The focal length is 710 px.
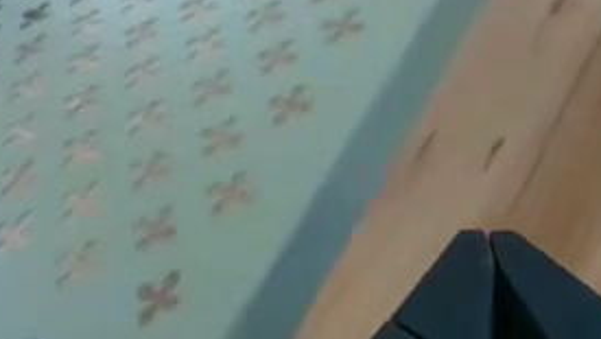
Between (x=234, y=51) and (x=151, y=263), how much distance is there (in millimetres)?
37

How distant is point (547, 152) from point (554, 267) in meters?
0.170

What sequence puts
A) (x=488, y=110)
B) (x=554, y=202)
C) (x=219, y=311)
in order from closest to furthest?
(x=219, y=311), (x=554, y=202), (x=488, y=110)

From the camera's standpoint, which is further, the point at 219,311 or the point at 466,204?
the point at 466,204

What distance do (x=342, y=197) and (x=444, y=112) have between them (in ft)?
0.634

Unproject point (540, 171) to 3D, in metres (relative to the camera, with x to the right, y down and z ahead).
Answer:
(0.086, 0.001, 0.242)

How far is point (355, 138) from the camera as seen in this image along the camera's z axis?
92mm

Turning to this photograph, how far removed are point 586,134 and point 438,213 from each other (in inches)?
2.41

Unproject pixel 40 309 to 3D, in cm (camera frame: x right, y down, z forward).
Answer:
(-3.1, 1.7, 9.2)

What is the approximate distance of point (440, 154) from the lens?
266mm

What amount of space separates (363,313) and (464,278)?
6.23 inches

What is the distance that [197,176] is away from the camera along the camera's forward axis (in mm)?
98

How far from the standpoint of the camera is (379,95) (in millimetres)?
94

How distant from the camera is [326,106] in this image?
0.316 feet

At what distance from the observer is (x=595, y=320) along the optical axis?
0.071 meters

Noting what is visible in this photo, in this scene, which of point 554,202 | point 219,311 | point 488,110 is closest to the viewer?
point 219,311

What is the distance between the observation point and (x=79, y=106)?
118mm

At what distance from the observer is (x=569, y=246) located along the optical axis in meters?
0.221

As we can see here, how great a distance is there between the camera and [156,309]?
0.280 ft

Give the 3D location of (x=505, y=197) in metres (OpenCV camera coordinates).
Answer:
(0.073, 0.010, 0.242)

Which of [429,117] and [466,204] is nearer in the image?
[466,204]

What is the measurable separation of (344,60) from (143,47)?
0.038 meters
